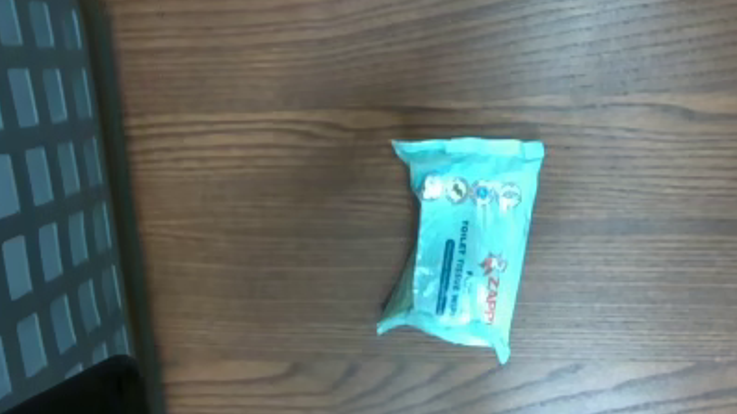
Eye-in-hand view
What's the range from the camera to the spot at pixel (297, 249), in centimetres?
About 38.6 centimetres from the camera.
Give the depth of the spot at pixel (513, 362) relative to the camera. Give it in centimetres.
Roughly 37.2 centimetres.
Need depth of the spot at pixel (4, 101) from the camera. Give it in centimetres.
Depth: 28.2 centimetres.
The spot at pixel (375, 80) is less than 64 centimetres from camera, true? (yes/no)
Yes.
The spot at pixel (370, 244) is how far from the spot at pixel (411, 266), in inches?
Straight line: 1.1 inches.
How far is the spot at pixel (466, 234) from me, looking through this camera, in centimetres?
It's about 33.9 centimetres away.
